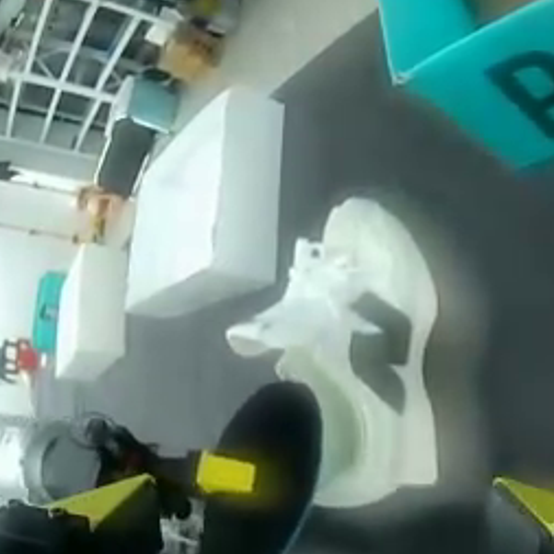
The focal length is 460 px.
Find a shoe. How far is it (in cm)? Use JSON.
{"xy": [351, 322], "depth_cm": 38.0}
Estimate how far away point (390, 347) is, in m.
0.390
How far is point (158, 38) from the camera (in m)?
2.812
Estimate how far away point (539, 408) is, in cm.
32.6
